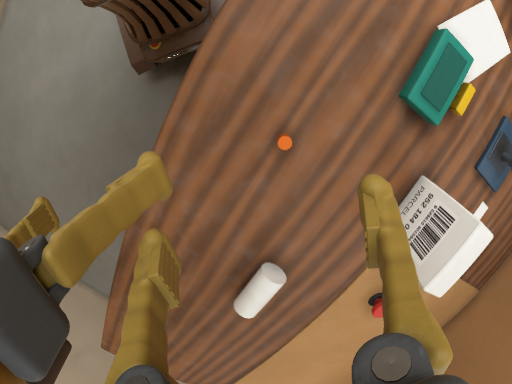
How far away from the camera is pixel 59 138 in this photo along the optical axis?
45.44 inches

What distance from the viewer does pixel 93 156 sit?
119.9 centimetres

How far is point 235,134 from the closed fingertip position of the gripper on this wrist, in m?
0.292

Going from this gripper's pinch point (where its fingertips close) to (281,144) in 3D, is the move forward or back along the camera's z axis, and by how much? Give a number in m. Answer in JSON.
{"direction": "forward", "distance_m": 0.256}

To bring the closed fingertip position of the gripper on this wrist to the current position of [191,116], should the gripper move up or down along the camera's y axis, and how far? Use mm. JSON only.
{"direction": "up", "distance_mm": 136}

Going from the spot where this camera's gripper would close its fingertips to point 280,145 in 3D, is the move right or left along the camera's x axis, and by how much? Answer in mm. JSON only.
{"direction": "right", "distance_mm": 34}

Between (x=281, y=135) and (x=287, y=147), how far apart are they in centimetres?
2.1

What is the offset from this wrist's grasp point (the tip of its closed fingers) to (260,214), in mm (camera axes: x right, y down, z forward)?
(5, 22, 328)

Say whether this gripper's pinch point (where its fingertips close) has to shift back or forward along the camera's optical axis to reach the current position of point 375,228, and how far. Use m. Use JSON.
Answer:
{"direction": "back", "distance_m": 0.045}

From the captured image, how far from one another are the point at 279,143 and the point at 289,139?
1.6 cm

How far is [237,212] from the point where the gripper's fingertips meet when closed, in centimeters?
33.0

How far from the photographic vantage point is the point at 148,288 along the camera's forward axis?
3.84 inches

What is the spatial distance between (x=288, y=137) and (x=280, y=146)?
0.018 metres

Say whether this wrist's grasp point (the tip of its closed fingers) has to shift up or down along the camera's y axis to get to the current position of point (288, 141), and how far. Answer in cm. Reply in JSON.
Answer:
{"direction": "up", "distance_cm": 9.4}

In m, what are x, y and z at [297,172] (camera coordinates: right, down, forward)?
(0.068, -0.032, 0.428)

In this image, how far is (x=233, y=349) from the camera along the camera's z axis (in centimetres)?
65.1

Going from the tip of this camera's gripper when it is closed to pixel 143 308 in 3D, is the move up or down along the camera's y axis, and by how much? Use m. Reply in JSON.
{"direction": "down", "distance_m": 0.027}

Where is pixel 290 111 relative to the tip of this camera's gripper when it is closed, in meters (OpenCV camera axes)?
(0.049, -0.141, 0.252)

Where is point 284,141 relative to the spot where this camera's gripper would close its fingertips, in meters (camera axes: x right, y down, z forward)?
(0.040, -0.094, 0.254)

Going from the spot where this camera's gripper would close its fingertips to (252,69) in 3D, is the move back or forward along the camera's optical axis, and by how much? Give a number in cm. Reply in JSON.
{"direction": "forward", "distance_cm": 22.6}
